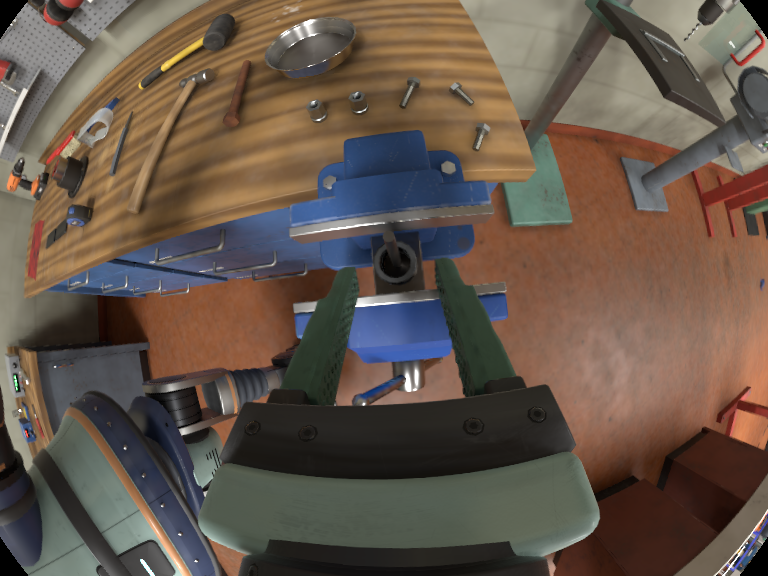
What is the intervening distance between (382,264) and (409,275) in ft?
0.12

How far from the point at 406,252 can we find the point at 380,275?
2.6 cm

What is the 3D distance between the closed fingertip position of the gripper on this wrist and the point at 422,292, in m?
0.02

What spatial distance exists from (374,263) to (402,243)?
2.3cm

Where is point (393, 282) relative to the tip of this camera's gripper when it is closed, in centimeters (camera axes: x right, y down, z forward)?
(-0.1, 0.4, 1.9)

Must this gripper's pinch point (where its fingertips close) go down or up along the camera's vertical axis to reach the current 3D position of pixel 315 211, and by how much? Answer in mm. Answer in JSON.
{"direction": "up", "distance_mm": 45}

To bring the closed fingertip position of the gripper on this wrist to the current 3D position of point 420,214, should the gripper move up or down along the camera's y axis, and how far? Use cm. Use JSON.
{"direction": "up", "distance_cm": 4.0}

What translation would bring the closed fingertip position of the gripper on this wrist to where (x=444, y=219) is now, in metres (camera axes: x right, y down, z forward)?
(0.033, -0.038, 0.011)

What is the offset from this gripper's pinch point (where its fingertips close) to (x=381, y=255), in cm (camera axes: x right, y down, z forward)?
(-0.9, -1.5, 2.6)

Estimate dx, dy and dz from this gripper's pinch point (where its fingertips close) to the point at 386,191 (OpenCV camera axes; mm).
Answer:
(-6, -57, 11)

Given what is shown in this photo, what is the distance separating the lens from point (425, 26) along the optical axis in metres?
0.32

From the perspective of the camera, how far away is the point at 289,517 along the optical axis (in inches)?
1.43

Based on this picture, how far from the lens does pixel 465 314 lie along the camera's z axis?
106 millimetres

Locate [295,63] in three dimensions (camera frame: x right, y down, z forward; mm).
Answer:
(-143, -362, 325)

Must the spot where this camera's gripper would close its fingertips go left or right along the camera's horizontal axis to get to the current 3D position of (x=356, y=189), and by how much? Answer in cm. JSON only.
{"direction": "left", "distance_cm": 2.6}

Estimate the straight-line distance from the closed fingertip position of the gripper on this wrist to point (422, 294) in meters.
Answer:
0.02

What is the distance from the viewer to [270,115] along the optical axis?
33.3 centimetres

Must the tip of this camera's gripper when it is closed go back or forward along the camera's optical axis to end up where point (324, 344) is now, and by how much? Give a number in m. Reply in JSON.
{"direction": "back", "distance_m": 0.066}

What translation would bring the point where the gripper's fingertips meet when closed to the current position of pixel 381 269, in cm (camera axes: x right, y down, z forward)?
(-0.9, -0.5, 2.6)

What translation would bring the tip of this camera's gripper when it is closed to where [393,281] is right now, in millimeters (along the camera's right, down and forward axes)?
(-1, 4, 19)
